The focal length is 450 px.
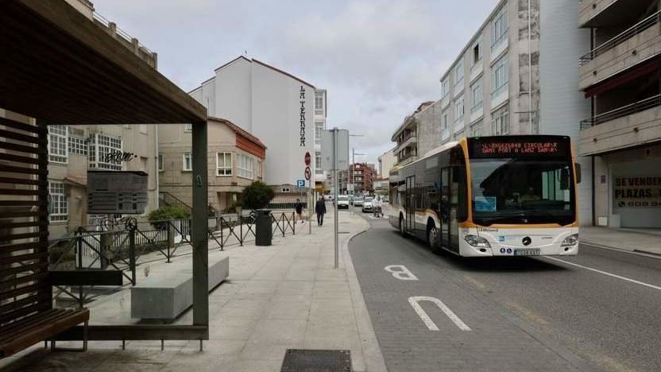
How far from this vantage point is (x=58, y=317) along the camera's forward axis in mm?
4420

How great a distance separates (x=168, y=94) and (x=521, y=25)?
30418mm

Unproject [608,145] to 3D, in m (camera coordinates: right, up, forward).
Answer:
(13.64, 1.99, 22.25)

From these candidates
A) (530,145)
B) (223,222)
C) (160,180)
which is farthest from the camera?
(160,180)

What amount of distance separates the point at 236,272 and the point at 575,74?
24.5 meters

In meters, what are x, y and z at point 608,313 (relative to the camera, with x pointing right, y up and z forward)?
(4.04, -1.86, 6.52)

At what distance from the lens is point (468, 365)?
451 cm

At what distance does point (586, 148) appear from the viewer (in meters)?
24.2

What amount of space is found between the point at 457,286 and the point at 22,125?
7.26m

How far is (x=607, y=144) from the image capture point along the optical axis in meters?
22.3

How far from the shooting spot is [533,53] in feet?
95.1

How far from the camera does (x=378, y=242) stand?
57.4 feet

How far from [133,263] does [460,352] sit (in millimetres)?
5826

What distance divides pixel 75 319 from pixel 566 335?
220 inches

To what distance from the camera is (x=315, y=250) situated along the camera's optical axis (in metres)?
14.3

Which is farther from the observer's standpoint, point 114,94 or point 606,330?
point 606,330

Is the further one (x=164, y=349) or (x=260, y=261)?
(x=260, y=261)

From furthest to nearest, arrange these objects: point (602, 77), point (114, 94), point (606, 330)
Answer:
point (602, 77)
point (606, 330)
point (114, 94)

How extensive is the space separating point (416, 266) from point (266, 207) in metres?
26.9

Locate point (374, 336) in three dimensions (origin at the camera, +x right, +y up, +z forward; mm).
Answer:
(533, -1821, 5415)

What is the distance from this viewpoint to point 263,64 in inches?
2049

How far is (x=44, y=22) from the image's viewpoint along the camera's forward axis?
277 cm

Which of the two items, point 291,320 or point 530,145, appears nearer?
point 291,320
